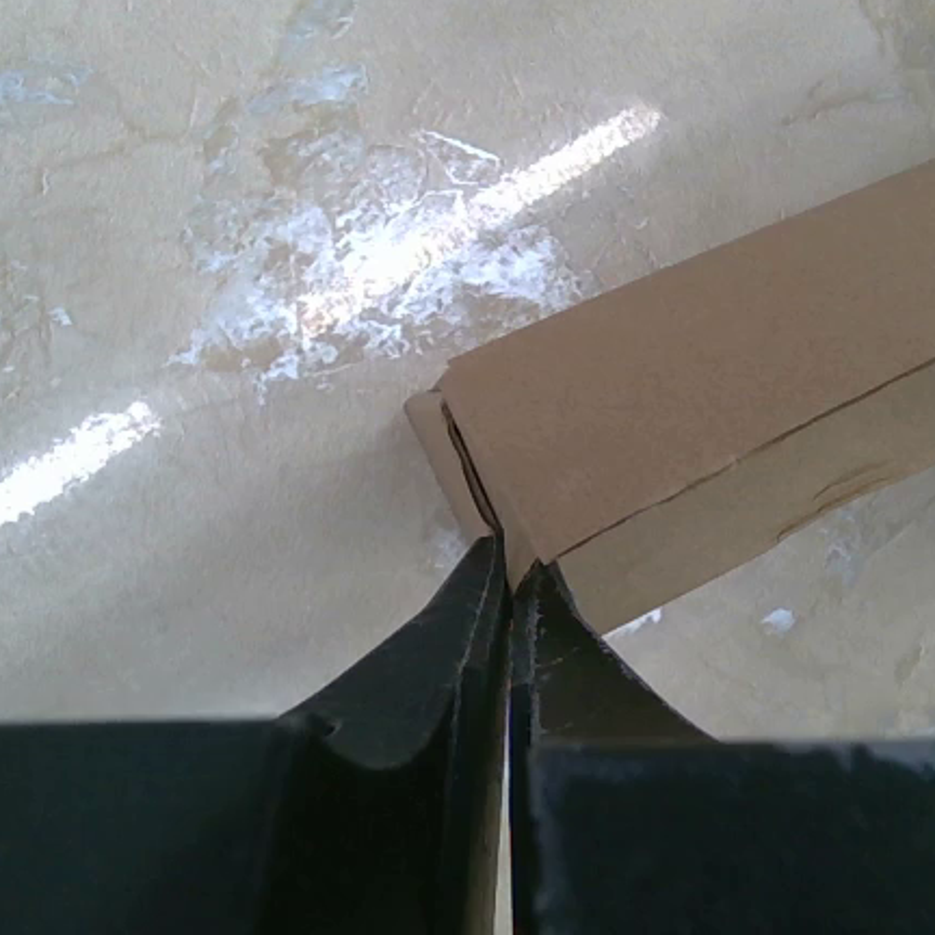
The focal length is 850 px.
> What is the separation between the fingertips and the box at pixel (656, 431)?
3.5 cm
